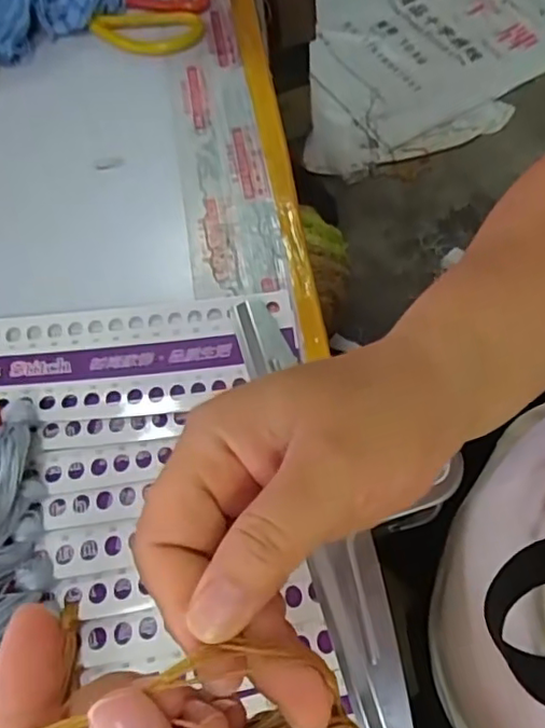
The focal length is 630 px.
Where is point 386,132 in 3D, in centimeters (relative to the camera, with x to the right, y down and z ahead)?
(24.3, -48.5, 134.3)

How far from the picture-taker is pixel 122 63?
59.9 centimetres

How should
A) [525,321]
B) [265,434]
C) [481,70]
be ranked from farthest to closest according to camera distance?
[481,70] > [525,321] > [265,434]

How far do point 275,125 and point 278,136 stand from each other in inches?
0.51

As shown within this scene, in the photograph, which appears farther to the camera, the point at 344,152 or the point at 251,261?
the point at 344,152

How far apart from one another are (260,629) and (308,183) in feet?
3.863

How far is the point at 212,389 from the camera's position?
0.423 metres

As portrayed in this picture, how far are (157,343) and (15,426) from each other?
0.102 metres

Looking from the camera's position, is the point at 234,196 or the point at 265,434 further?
the point at 234,196

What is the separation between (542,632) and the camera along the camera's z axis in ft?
0.952

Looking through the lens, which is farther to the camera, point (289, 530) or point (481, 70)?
point (481, 70)

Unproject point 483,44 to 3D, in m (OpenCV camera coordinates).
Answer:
(0.499, -0.748, 1.487)

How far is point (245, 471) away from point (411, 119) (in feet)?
4.376

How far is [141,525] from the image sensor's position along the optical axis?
0.182m

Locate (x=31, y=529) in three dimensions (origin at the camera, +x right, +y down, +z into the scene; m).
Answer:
(-0.135, 0.094, 0.371)

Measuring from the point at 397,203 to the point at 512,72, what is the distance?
473 millimetres

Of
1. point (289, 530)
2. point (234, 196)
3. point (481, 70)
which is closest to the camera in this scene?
point (289, 530)

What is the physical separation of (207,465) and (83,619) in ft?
0.704

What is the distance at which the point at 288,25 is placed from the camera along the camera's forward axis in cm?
104.7

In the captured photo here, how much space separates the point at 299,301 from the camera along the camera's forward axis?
44.9 centimetres

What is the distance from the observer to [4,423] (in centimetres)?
39.5

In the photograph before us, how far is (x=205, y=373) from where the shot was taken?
428 millimetres

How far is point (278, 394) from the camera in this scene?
0.629ft
